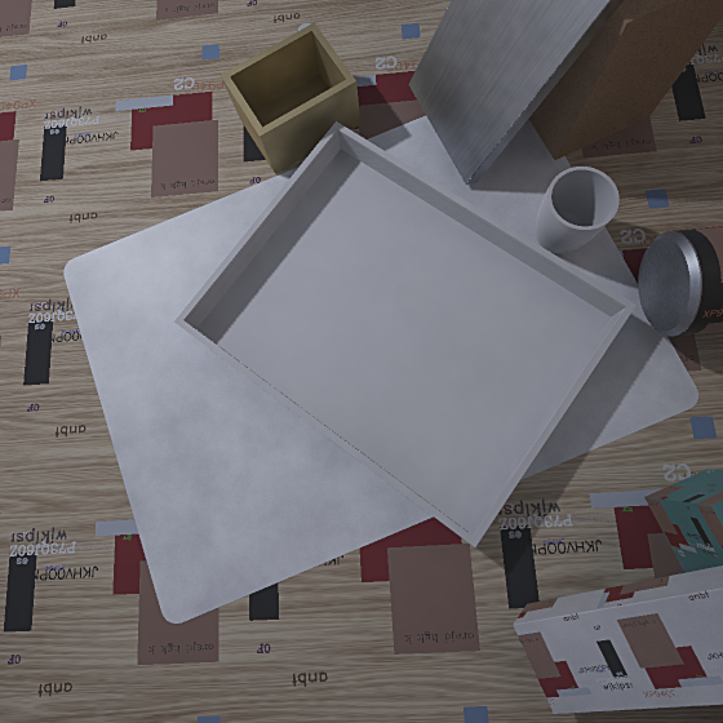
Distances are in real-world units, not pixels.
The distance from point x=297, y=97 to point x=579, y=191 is 0.25 m.
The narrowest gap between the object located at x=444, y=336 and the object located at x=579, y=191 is 0.01 m.
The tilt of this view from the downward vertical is 12°.
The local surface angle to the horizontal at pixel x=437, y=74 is 63°.
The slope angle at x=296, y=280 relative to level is 0°.
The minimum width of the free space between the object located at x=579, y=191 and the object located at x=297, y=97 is 0.17 m.
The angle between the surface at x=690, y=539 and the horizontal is 90°.
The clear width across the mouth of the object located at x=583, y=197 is 0.04 m.
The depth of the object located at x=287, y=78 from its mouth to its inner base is 0.05 m.
